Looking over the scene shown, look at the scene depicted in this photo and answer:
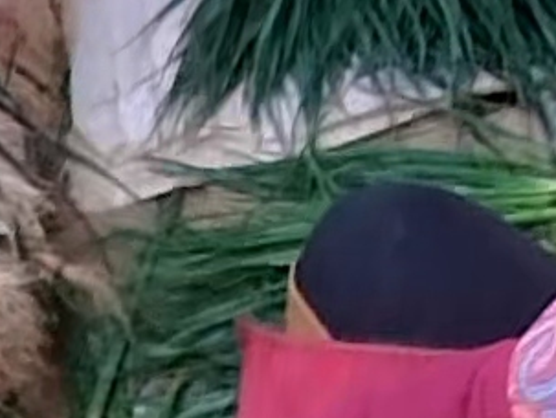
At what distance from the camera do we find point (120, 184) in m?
1.28

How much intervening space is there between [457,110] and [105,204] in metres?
0.41

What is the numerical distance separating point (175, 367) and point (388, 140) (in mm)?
366

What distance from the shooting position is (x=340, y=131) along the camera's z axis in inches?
49.89

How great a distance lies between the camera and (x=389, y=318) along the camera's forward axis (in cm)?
54.4

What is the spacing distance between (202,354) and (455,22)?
1.810 feet

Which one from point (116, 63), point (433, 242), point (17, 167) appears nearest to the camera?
point (433, 242)

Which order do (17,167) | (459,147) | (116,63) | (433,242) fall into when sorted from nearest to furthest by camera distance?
(433,242) → (17,167) → (459,147) → (116,63)

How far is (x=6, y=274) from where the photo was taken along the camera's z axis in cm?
84.0

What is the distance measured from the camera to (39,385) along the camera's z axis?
1.00 metres

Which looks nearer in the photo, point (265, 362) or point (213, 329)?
point (265, 362)

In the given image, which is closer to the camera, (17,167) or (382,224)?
(382,224)

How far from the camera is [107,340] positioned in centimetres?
110.3

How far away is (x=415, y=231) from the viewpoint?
0.54 meters

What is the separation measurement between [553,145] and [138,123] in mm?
479

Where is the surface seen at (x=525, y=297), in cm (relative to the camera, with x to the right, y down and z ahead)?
(11.8, 4.2, 53.7)

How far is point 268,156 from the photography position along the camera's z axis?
4.160 ft

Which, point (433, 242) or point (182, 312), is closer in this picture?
point (433, 242)

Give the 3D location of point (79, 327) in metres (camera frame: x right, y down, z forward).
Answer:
(-0.185, 0.110, 1.095)

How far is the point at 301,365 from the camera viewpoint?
549 millimetres

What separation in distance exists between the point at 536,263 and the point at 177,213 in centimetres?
75.2

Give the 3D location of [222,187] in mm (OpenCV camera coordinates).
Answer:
(-60, -23, 1251)

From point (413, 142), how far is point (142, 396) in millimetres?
421
